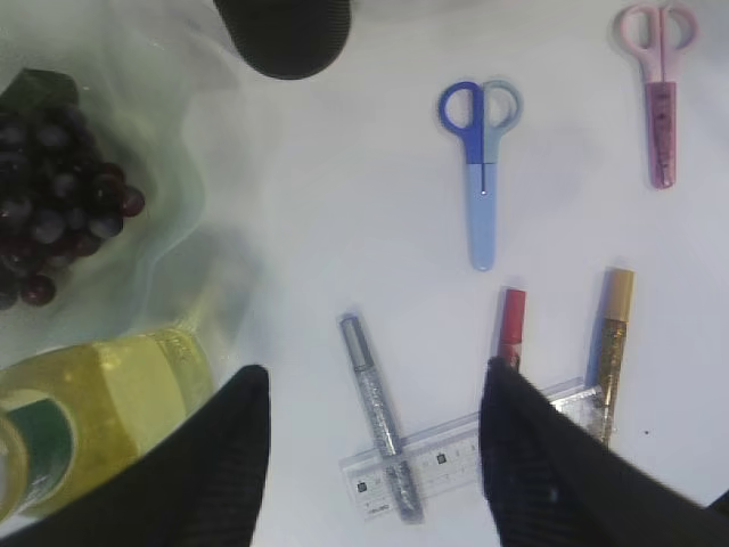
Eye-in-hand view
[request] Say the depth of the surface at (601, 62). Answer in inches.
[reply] Roughly 15in.
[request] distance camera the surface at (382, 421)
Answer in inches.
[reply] Around 14in.
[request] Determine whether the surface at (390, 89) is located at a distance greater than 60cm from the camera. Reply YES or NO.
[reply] NO
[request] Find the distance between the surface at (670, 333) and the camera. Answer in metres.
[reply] The depth is 0.36m.
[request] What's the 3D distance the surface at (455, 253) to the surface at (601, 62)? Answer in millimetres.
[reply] It comes to 160mm.
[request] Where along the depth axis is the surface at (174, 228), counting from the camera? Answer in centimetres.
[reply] The surface at (174, 228) sits about 36cm away.
